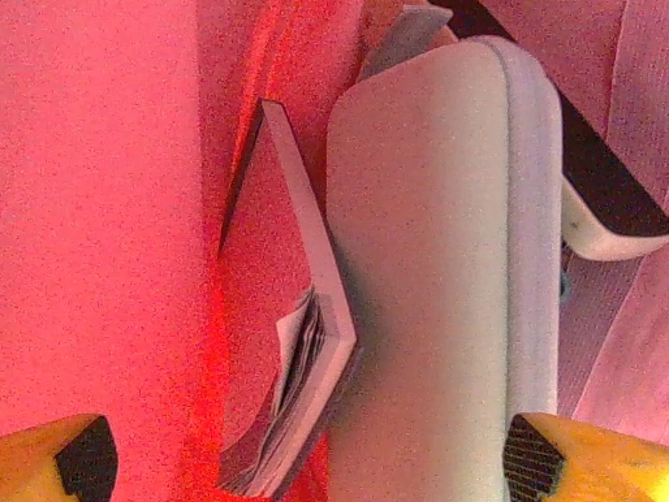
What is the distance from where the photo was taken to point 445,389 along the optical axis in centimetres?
10.7

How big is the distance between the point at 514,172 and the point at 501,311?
2.8 cm

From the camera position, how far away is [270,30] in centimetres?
18.6

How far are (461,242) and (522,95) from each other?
3.3 centimetres

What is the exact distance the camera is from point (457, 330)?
0.107 m

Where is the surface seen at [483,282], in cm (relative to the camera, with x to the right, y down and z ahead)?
(3.0, 0.7, 10.6)

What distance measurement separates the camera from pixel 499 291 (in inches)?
4.16

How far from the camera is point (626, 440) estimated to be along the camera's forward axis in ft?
0.262

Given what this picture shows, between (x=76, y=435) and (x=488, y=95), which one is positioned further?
(x=488, y=95)

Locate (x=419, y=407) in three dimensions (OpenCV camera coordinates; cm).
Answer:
(1.8, 3.4, 11.1)

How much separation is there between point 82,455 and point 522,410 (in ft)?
0.269

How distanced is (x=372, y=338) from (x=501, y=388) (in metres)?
0.032

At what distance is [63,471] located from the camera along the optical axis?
77mm

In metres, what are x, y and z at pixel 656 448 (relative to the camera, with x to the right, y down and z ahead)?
(0.047, 0.029, 0.078)

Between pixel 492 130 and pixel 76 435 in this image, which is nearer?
pixel 76 435

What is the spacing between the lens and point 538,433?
0.086m

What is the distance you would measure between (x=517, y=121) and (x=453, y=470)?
0.237ft

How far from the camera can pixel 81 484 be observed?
0.083 metres

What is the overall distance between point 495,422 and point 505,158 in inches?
2.10

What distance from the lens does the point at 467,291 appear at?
0.107 m
